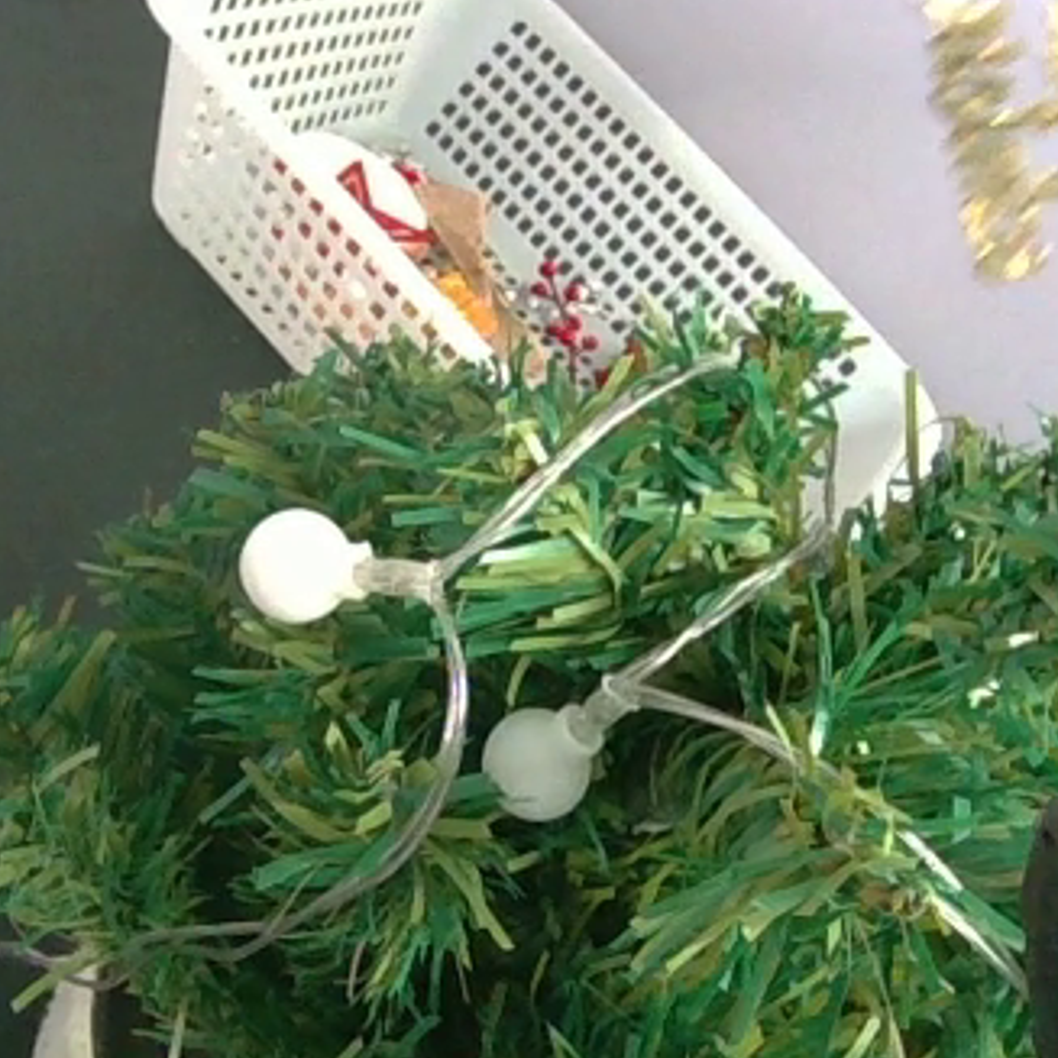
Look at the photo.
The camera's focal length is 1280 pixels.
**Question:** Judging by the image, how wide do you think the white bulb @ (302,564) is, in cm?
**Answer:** Around 1.6 cm.

